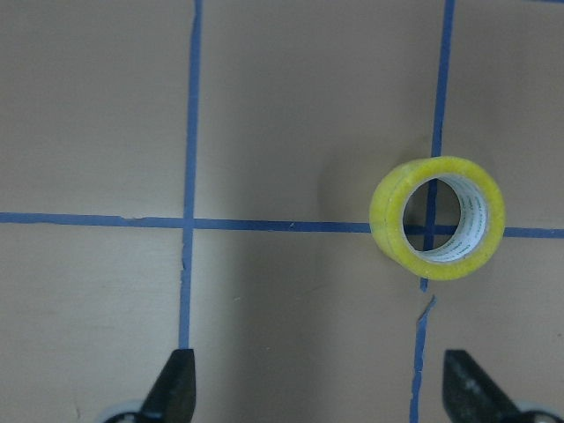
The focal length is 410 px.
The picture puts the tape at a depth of 14.8 in.
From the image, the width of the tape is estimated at 4.7 in.
